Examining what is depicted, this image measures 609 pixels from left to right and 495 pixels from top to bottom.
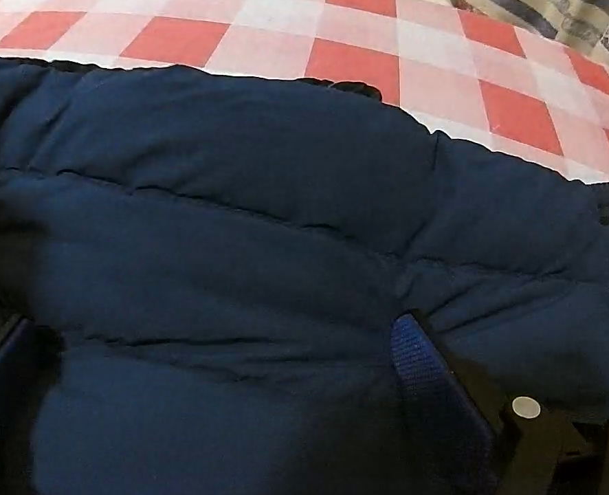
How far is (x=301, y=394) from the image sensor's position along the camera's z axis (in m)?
0.110

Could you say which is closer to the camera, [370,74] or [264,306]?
[264,306]

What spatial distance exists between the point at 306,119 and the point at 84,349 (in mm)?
95

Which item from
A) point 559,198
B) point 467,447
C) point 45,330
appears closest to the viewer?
point 467,447

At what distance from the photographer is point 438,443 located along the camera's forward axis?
3.59 inches

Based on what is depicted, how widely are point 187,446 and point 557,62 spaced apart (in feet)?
1.268

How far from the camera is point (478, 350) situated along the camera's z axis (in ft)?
0.395

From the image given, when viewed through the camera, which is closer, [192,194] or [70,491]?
[70,491]

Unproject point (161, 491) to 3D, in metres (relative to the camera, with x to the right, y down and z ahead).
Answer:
(-0.031, 0.059, 0.086)

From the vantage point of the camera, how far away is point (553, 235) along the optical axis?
0.425 feet

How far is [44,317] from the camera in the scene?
0.109 m

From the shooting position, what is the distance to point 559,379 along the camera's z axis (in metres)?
0.112

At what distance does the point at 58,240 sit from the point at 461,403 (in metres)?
0.119

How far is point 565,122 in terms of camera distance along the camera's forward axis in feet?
0.823

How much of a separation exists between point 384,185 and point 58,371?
11.0cm

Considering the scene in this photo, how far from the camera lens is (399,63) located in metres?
0.251

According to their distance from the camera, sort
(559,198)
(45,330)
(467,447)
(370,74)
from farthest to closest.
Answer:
(370,74)
(559,198)
(45,330)
(467,447)

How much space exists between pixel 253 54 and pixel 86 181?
6.10 inches

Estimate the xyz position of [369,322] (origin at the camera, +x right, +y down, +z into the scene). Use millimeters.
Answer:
(19, 22, 123)

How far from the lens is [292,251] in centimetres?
12.2

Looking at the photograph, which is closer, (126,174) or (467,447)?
(467,447)

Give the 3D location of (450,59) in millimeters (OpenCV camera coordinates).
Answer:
(107, -125, 265)
